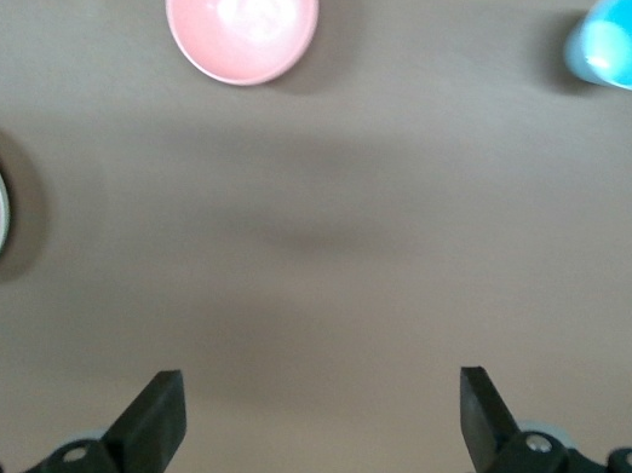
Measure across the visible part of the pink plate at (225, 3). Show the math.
Real size ≈ 13.9 cm
Opposite edges: (166, 3), (317, 3)
Apparent size = 317 - 166 = 151 px
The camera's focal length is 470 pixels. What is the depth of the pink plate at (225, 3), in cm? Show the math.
Distance from the camera = focal length * real size / apparent size = 470 * 13.9 / 151 = 43.3 cm
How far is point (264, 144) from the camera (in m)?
0.485
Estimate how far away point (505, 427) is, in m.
0.114
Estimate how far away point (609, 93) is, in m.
0.434
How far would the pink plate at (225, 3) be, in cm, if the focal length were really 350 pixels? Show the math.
Distance from the camera = focal length * real size / apparent size = 350 * 13.9 / 151 = 32.2 cm
